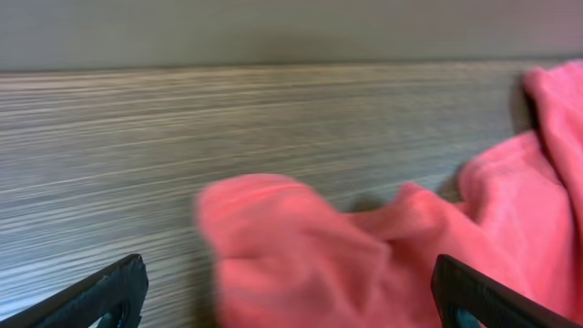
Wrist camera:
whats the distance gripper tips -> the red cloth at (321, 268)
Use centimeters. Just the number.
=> 4.0
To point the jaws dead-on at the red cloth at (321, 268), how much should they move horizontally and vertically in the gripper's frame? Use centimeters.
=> right 1.4 / down 2.7
